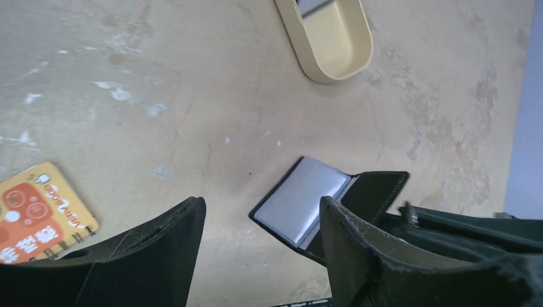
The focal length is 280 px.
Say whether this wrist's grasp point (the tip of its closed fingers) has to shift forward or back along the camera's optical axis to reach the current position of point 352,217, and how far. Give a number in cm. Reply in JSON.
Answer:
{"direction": "back", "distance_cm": 4.0}

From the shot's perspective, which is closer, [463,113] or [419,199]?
[419,199]

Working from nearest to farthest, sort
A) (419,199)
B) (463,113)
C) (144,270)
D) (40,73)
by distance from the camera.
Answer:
(144,270)
(40,73)
(419,199)
(463,113)

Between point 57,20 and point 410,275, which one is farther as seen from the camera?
point 57,20

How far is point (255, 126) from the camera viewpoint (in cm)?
35.4

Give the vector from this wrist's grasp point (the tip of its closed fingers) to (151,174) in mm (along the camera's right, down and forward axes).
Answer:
(-130, -4, 155)

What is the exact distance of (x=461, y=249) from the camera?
16.1 cm

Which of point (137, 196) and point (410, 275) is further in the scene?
point (137, 196)

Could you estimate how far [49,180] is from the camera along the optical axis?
25.4 cm

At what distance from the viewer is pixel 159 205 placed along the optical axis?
0.310 metres

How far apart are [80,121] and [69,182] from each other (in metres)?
0.061

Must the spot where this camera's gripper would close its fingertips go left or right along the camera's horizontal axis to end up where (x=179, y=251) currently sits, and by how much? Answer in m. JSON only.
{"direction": "left", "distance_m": 0.030}

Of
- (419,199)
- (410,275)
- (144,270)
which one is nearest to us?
(410,275)

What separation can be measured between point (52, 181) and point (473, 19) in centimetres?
73.2

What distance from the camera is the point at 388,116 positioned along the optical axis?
45.8 cm

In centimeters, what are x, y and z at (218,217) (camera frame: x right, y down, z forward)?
(-7.1, 7.6, 34.2)

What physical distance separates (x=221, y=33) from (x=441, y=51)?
41.7cm

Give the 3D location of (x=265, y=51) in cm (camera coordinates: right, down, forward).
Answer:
(-1.3, -13.4, 35.1)

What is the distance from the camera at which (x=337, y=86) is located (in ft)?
1.332

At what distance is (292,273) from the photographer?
0.398 metres

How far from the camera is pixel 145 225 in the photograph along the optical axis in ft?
0.320

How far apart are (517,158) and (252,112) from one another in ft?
2.244

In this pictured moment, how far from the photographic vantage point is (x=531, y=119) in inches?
25.27

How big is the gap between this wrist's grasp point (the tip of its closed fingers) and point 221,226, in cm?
21.5

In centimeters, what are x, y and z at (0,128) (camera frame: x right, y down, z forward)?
(-24.7, -2.5, 24.5)

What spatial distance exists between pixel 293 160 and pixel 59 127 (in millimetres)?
265

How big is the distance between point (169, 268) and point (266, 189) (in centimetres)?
27.1
